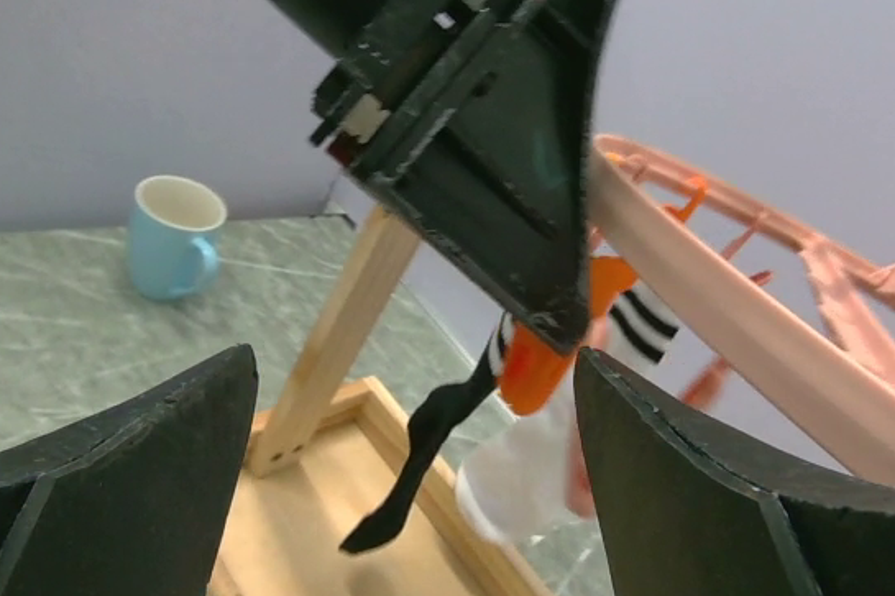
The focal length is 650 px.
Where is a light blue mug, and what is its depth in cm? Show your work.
Position in the image: (173, 238)
Edge pixels: (166, 300), (184, 178)
Size in the image = √((184 − 166)² + (300 − 178)²) = 123 px
Real size ≈ 12.1 cm
Distance from the camera = focal length × real size / size in the image = 650 × 12.1 / 123 = 63.9 cm
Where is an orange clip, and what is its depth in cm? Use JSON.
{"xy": [534, 371], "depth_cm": 20.0}
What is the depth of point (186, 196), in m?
0.632
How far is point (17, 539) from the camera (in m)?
0.066
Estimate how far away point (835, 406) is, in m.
0.134
